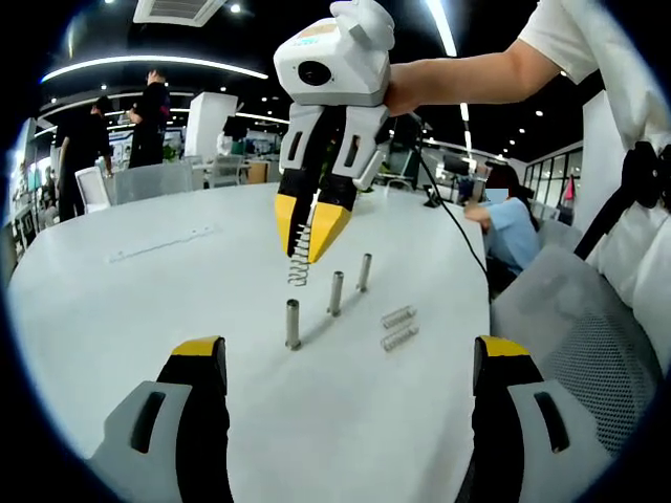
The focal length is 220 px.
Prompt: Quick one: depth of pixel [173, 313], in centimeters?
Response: 20.8 cm

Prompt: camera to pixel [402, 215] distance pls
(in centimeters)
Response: 89.6 cm

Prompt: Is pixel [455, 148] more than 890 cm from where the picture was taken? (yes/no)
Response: no

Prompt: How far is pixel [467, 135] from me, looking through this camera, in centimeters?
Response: 484.3 cm

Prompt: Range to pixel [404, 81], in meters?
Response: 0.157 m

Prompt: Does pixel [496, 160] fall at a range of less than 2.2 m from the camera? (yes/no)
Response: no

